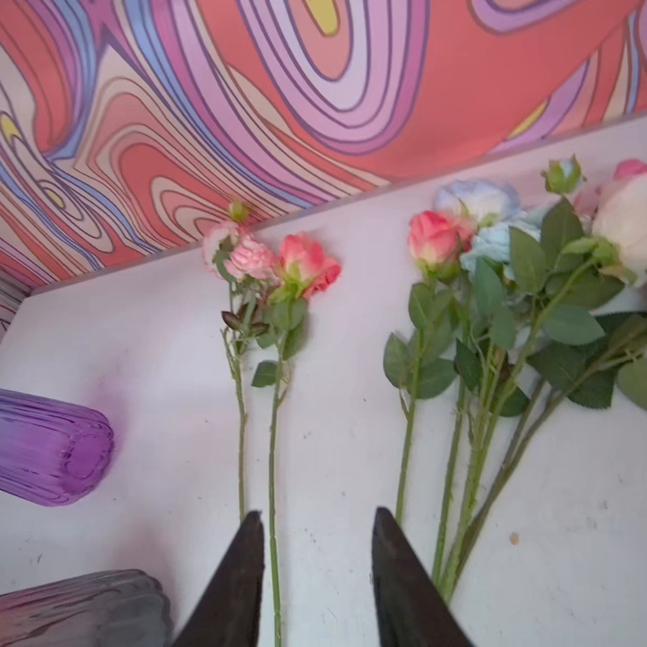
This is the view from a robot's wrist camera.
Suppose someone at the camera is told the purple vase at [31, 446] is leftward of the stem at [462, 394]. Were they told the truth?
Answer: yes
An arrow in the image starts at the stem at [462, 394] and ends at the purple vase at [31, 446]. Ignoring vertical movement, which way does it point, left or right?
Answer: left
